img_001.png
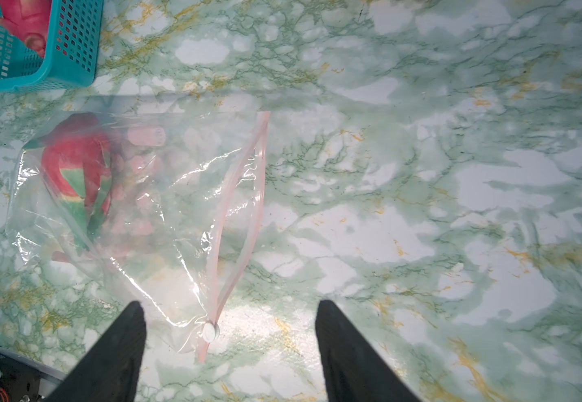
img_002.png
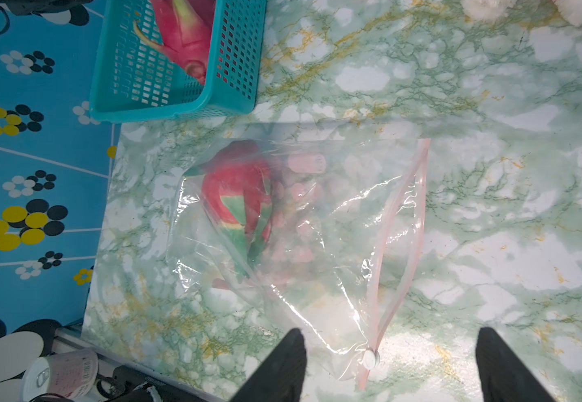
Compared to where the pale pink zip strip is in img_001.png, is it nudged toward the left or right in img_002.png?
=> right
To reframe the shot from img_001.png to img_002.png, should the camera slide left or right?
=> left
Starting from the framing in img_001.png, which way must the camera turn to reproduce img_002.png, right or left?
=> left
